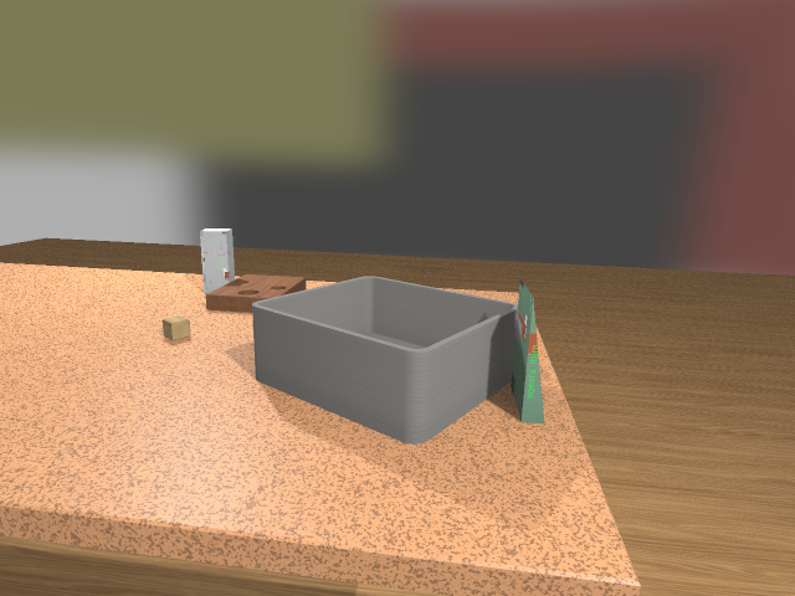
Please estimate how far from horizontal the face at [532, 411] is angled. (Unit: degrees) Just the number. 90
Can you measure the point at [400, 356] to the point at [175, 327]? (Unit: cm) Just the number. 40.6
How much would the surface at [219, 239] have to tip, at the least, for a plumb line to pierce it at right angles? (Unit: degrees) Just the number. 90
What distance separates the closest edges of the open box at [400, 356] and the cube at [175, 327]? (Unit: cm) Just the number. 18.1
